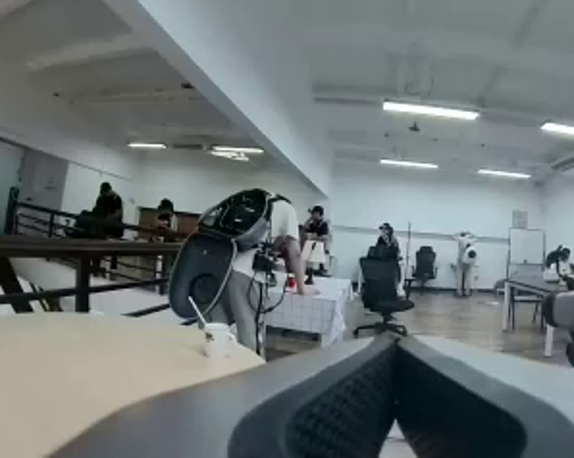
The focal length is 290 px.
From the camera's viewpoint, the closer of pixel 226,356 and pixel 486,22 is pixel 226,356.
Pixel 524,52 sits 244 cm from the camera.
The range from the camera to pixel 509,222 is 507 cm.
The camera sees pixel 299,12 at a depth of 309 cm.
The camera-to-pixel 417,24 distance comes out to 273 cm.
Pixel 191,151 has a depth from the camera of 697 cm.
